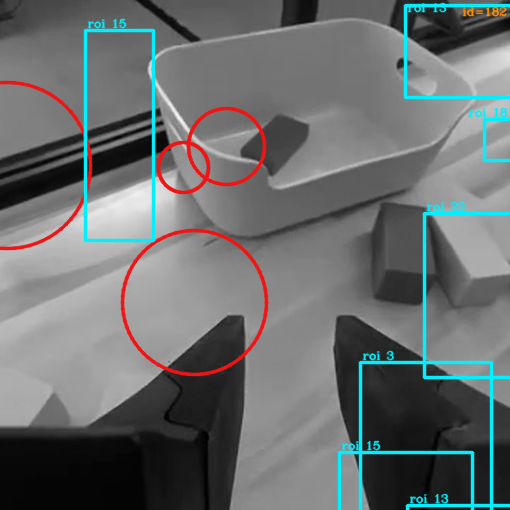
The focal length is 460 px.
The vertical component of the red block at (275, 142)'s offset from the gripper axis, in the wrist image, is 1.8 cm up.
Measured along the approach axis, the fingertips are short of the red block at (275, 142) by 28.0 cm.
